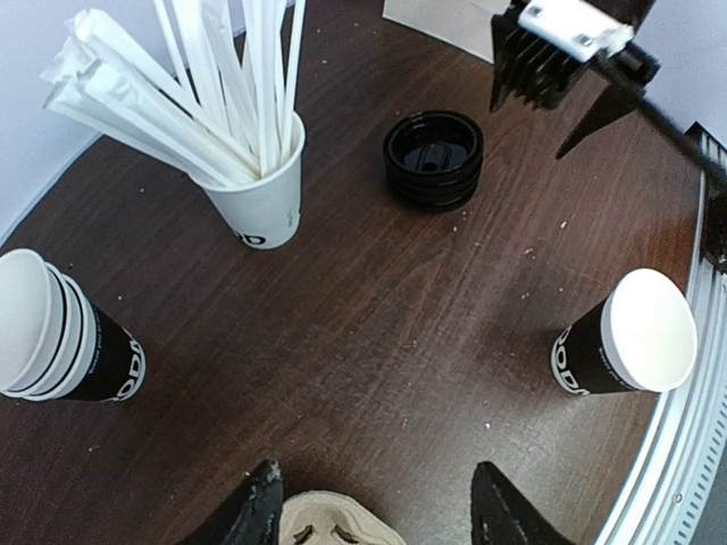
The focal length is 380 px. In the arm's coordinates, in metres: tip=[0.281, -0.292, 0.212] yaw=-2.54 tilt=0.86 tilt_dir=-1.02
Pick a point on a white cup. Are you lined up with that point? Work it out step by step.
White cup: at (64, 360)
Where the gripper would land, going straight down: (361, 460)
Offset right in the picture ≈ -0.180 m
Offset up in the picture ≈ 0.037 m
Picture right, in the arm's axes = (cos(yaw), sin(yaw)) = (cos(-2.54), sin(-2.54)) = (-0.824, -0.566)
Picture up, in the arm's axes = (-sin(yaw), cos(yaw)) = (0.566, -0.824)
Move = offset right × picture right + offset up × picture up = -0.180 × (-0.824, -0.566) + 0.037 × (0.566, -0.824) = (0.169, 0.071) m
New position = tip + move = (0.281, -0.292) + (0.169, 0.071) = (0.450, -0.221) m
Distance to move = √(0.169² + 0.071²) = 0.183 m
Lined up (within 0.02 m)? 0.183 ≥ 0.02, so no
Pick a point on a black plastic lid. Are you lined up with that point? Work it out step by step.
Black plastic lid: at (433, 148)
Where the gripper would land, going straight down: (361, 460)
Offset right in the picture ≈ 0.059 m
Offset up in the picture ≈ 0.263 m
Picture right, in the arm's axes = (cos(yaw), sin(yaw)) = (cos(-2.54), sin(-2.54)) = (-0.824, -0.566)
Picture up, in the arm's axes = (-sin(yaw), cos(yaw)) = (0.566, -0.824)
Move = offset right × picture right + offset up × picture up = 0.059 × (-0.824, -0.566) + 0.263 × (0.566, -0.824) = (0.100, -0.250) m
New position = tip + move = (0.281, -0.292) + (0.100, -0.250) = (0.381, -0.542) m
Distance to move = √(0.100² + (-0.250)²) = 0.269 m
Lined up (within 0.02 m)? 0.269 ≥ 0.02, so no
